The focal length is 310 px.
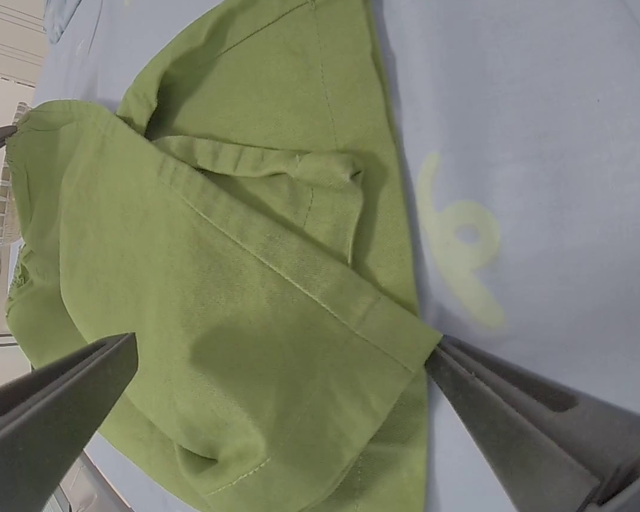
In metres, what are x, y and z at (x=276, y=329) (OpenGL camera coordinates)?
(-0.014, -0.024, -0.101)

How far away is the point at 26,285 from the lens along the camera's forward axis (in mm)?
278

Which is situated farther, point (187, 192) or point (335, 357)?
point (187, 192)

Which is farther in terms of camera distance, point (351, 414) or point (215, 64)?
point (215, 64)

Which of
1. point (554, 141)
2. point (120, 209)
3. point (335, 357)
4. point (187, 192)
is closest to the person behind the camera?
point (554, 141)

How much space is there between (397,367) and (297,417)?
33mm

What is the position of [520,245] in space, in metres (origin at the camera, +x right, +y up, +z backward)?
(0.054, 0.001, -0.077)

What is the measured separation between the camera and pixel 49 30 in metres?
0.59

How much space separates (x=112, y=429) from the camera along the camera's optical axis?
159 mm

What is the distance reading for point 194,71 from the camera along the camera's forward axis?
13.4 cm

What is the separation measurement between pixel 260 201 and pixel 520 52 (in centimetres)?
10.1

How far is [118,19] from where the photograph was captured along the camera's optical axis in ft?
0.82

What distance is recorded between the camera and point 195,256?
116 millimetres

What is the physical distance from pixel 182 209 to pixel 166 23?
18.3 cm

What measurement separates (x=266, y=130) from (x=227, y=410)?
0.10 metres

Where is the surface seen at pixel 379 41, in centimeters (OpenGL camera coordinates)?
(2.4, 7.4, -9.3)

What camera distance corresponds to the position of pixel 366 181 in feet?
0.30

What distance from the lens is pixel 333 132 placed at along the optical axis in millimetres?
98

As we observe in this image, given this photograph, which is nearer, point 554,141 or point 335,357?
point 554,141

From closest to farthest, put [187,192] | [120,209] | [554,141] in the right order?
[554,141] → [187,192] → [120,209]

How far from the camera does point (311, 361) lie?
9.5cm

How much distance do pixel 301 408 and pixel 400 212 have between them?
0.06 m

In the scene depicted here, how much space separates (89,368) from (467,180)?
112 millimetres
